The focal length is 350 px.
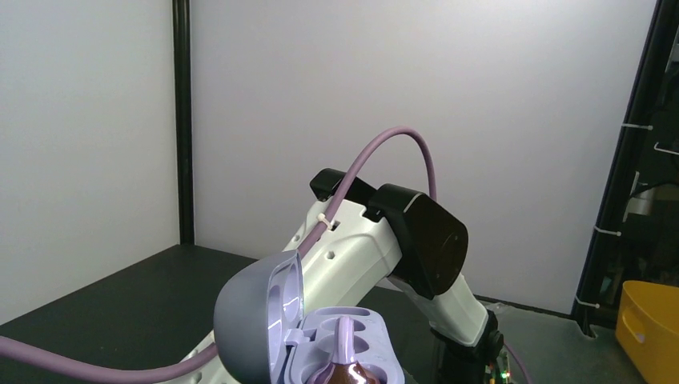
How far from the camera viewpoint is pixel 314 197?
863mm

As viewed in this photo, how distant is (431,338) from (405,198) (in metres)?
0.51

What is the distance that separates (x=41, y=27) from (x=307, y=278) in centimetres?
70.1

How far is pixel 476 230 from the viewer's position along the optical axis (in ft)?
2.51

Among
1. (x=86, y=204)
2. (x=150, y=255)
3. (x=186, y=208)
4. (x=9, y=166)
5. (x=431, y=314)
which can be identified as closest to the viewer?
(x=431, y=314)

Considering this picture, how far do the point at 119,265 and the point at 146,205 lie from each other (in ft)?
0.50

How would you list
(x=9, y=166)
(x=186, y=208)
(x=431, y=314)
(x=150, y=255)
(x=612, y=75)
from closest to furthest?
(x=431, y=314) → (x=9, y=166) → (x=612, y=75) → (x=150, y=255) → (x=186, y=208)

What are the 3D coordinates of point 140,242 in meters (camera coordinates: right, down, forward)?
(-0.502, 0.118, 0.860)

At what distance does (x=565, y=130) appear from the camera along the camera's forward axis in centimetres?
67.1

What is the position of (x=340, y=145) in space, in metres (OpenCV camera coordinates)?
(-0.004, -0.115, 0.812)

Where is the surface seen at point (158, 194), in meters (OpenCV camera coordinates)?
(-0.474, 0.000, 0.891)

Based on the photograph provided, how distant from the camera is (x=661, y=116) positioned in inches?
23.96

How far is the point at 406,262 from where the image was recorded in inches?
10.26

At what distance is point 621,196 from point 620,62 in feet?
0.81

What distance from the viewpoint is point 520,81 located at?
675 mm

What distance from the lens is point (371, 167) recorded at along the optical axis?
2.640ft

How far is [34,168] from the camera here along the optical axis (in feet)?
2.00

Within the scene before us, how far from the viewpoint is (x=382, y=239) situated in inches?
9.23

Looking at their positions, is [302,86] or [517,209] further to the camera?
[302,86]

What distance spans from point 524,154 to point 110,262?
3.063 feet

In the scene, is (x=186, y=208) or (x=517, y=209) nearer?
(x=517, y=209)

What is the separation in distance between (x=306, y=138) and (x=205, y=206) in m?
0.37

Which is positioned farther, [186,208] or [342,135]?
[186,208]
